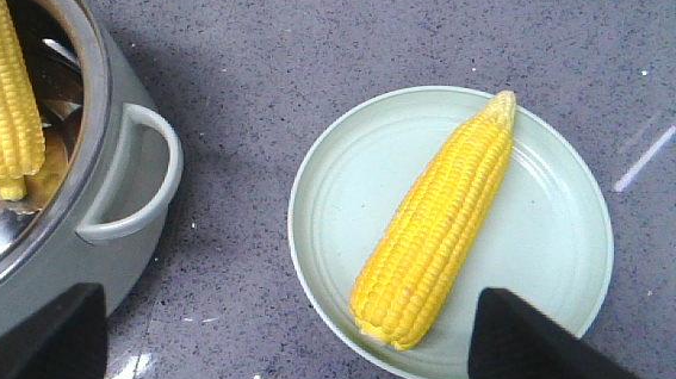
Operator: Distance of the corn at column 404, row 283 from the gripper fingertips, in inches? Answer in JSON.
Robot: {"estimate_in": 9.0}
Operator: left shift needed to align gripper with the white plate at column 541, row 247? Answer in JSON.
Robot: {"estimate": false}
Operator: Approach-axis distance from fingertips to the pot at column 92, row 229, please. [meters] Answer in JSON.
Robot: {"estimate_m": 0.156}
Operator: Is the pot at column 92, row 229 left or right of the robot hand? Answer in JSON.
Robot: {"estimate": "left"}
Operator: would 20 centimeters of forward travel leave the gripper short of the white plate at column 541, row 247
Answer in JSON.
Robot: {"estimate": true}
